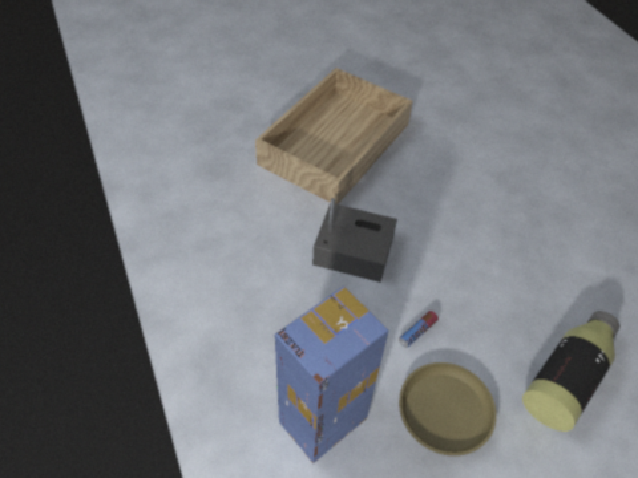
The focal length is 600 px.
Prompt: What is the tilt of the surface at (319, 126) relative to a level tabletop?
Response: 0 deg

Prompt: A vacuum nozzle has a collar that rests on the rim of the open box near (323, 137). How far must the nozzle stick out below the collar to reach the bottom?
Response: 3.9 cm

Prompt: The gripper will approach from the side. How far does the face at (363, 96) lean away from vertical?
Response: 1 deg

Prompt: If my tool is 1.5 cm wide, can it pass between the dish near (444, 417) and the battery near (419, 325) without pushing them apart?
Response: yes

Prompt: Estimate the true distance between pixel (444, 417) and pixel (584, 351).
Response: 15.1 cm

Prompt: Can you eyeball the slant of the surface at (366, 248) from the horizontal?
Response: 0 deg

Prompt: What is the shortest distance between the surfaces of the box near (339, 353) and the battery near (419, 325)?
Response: 8.3 cm

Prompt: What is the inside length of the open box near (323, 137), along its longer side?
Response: 18.2 cm

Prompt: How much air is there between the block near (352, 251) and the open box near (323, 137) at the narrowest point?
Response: 2.8 cm

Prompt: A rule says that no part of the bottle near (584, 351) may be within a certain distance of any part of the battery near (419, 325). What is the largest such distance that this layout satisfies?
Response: 11.4 cm

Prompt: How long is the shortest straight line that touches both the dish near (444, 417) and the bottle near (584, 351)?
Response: 2.7 cm

